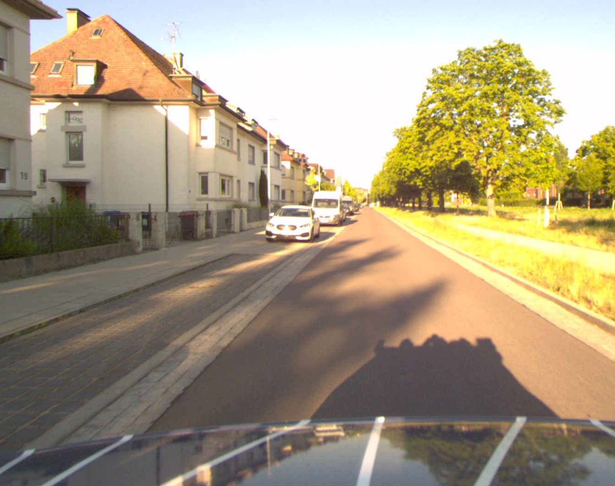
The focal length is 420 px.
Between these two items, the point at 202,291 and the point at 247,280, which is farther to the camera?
the point at 247,280

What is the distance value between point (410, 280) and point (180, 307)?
4.60m

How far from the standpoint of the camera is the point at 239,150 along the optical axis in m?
32.4

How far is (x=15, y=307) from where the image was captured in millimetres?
7313

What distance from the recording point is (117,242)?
41.7ft

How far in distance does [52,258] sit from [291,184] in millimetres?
43338

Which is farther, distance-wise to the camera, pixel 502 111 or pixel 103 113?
pixel 502 111

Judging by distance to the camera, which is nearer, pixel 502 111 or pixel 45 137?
pixel 45 137

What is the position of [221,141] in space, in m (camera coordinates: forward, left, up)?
(25.88, 4.86, 6.10)

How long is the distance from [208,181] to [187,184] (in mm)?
1374

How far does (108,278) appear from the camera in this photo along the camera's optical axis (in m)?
9.84

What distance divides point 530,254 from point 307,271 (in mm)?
6226

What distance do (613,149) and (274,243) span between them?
168 ft

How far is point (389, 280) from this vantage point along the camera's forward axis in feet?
29.8

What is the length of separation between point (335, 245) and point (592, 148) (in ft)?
175

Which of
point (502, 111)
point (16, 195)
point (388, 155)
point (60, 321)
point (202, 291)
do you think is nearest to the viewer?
point (60, 321)

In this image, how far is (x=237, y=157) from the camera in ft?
92.8

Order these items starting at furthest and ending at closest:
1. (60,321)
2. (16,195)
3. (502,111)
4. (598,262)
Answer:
(502,111) → (16,195) → (598,262) → (60,321)

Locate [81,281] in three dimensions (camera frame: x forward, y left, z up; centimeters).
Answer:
(961, 447, -73)

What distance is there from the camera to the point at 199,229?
17486 millimetres

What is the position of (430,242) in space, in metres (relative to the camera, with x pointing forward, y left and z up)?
(17.98, -5.55, 0.02)

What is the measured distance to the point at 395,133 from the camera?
58.6 m

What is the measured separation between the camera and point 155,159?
935 inches
